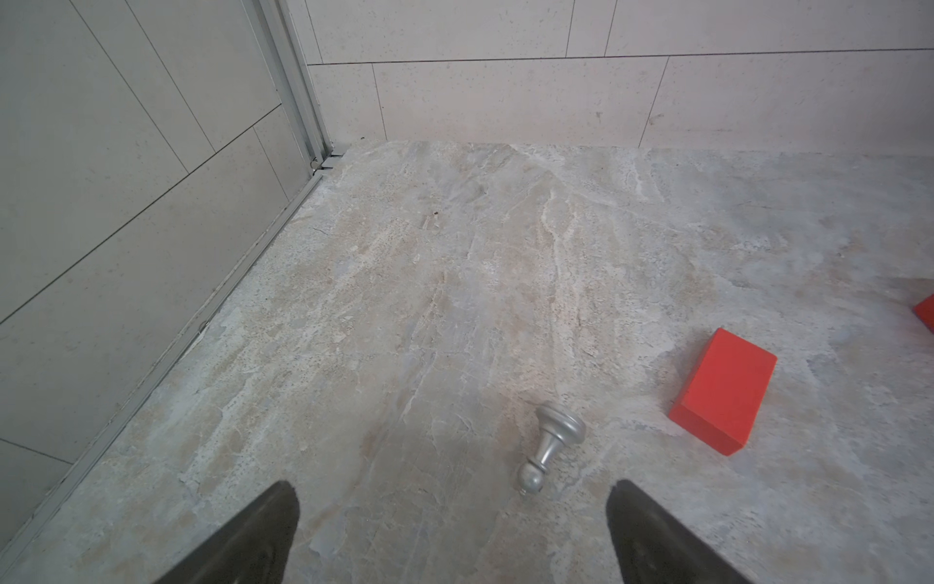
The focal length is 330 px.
Q1. whats the distance gripper tips -> the long orange block at (715, 410)
Answer in m. Tell me briefly.
A1. Measured at the fingertips, my distance to the long orange block at (715, 410) is 0.14 meters.

